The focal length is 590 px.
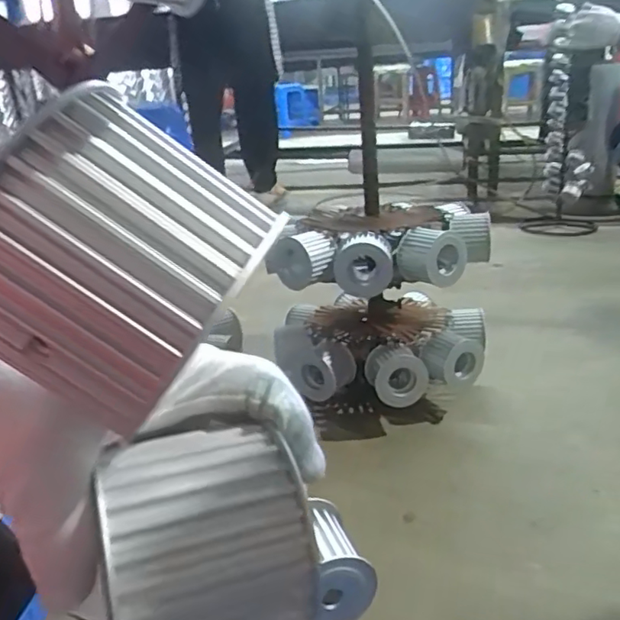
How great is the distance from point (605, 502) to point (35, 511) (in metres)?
0.699

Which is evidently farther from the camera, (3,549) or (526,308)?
(526,308)

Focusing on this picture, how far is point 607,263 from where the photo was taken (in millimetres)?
1408

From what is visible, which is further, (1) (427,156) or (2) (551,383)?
(1) (427,156)

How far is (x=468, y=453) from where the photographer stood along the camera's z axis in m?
0.795

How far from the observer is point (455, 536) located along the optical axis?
2.158 ft

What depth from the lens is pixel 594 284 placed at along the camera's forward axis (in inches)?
51.28

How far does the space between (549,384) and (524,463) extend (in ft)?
0.729

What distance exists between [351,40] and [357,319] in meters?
1.537

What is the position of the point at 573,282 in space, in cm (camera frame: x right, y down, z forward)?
(58.4, -6.0, 130.6)

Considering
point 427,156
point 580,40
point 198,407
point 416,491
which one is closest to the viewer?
point 198,407

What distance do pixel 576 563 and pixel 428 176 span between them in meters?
1.781

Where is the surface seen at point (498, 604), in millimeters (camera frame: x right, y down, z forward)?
(183, 287, 573)

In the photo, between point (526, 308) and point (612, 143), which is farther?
point (612, 143)

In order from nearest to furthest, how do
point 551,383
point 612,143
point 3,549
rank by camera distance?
point 3,549 → point 551,383 → point 612,143

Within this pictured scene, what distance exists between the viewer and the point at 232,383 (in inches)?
7.85

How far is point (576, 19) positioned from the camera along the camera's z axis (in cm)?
145.4

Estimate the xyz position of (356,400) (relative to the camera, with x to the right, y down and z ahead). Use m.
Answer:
(0.073, 0.143, 0.928)

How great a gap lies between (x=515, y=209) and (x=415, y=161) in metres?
0.453

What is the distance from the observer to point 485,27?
70.79 inches

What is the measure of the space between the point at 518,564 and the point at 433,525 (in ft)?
0.330

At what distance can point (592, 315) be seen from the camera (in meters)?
1.156

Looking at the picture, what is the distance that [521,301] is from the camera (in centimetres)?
124.8
